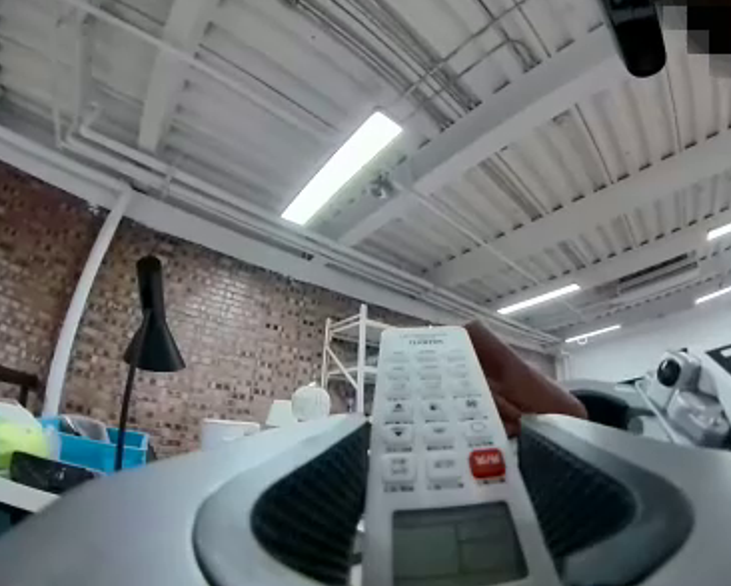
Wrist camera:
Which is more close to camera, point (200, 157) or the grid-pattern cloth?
I'd need a view that shows the grid-pattern cloth, and this one doesn't.
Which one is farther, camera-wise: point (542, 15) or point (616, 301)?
point (616, 301)
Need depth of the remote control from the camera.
0.08 meters
